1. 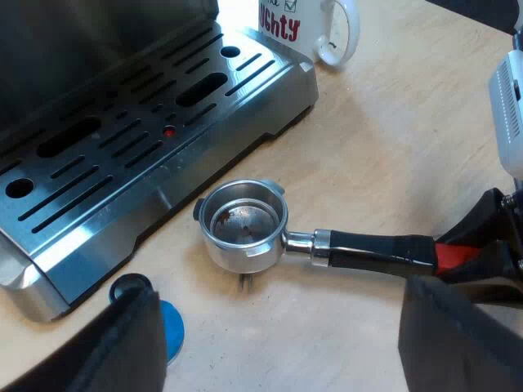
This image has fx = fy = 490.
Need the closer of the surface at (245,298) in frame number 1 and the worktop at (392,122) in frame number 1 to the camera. The surface at (245,298) in frame number 1.
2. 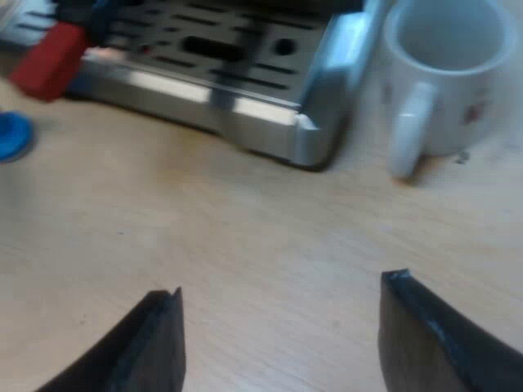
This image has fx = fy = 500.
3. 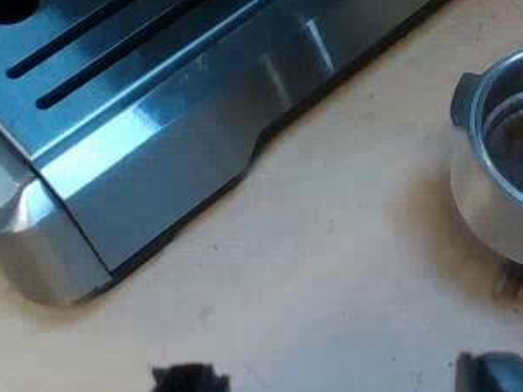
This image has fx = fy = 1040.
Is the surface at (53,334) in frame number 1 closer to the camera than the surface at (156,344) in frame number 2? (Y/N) N.
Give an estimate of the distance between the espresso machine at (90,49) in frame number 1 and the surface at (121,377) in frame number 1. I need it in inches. Around 14.9 in.
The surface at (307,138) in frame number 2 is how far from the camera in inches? Around 14.5 in.
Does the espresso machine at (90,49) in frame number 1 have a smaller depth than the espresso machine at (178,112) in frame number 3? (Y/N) N.
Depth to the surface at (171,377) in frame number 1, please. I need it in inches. Around 13.1 in.
